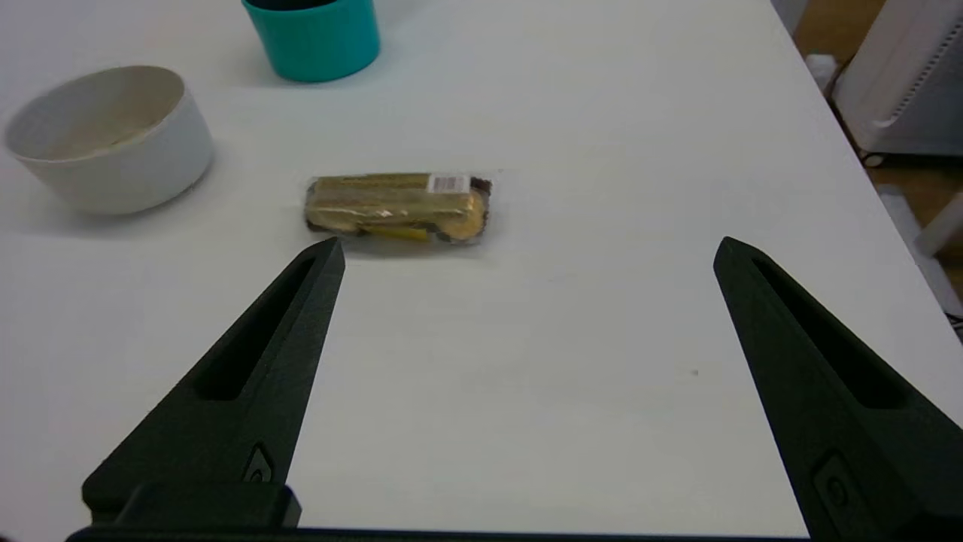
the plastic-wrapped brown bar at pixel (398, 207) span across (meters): 0.041
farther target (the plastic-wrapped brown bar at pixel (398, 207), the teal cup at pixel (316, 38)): teal cup
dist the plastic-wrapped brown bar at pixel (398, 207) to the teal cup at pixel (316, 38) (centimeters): 21.7
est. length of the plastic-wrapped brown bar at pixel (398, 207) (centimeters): 11.3
